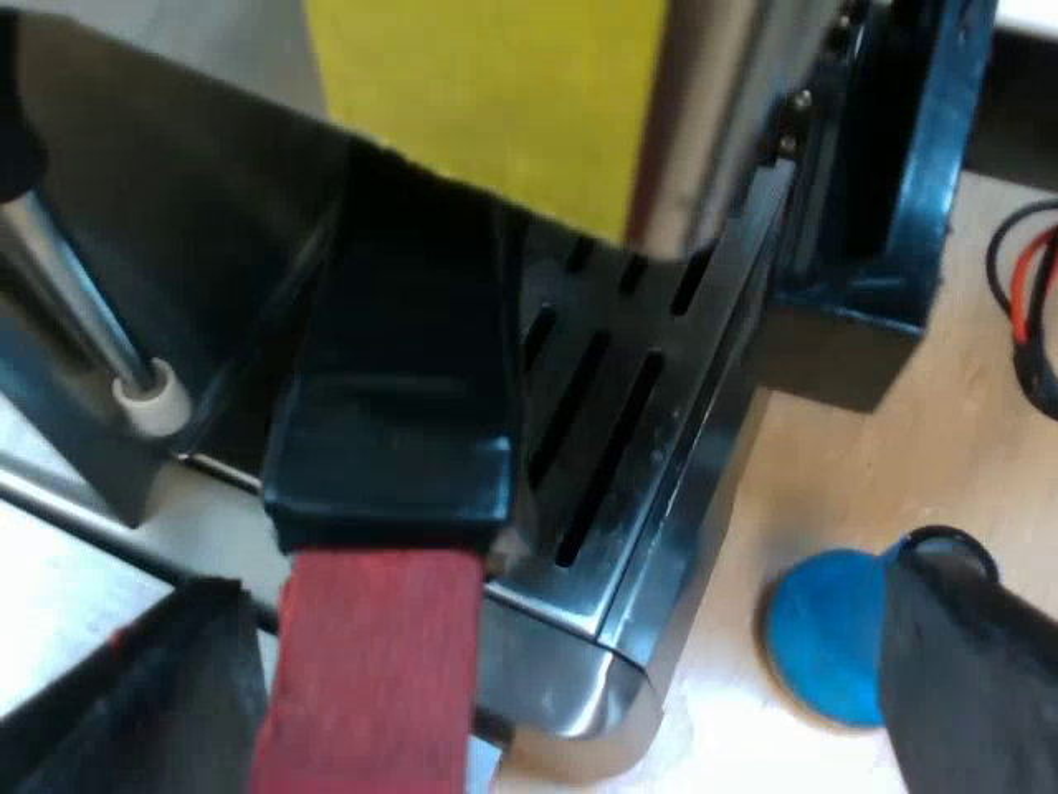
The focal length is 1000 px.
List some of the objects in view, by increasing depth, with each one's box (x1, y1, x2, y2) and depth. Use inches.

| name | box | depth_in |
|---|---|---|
| black portafilter handle | [0, 10, 46, 203] | 5.7 |
| silver espresso machine | [0, 0, 995, 779] | 9.6 |

